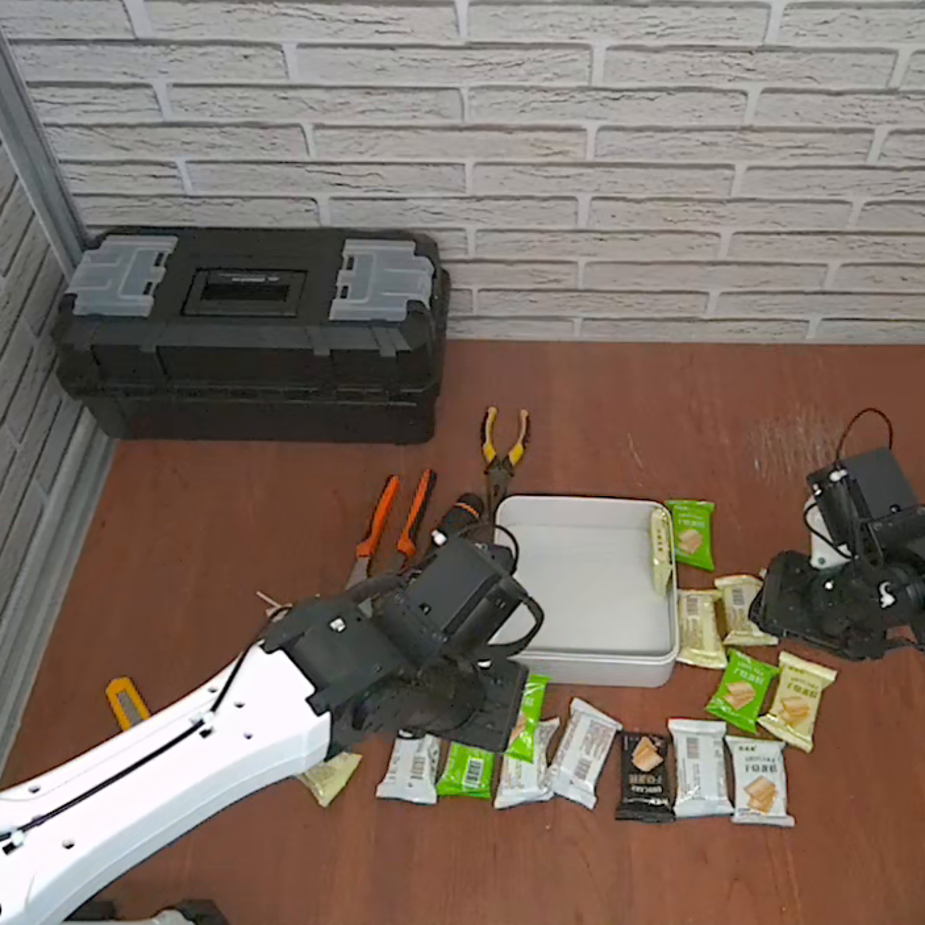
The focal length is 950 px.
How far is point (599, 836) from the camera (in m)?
0.85
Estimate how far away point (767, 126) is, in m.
1.03
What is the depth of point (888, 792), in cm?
87.6
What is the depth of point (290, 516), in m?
1.07
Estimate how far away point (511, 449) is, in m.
1.12
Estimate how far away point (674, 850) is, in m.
0.85
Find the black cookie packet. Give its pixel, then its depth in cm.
(646, 762), 87.3 cm
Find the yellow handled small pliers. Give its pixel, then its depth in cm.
(498, 476), 109.4 cm
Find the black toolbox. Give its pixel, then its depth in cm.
(280, 336), 100.3 cm
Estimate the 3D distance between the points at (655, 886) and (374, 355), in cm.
57.3
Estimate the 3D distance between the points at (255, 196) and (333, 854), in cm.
70.4
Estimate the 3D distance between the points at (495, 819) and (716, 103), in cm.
75.1
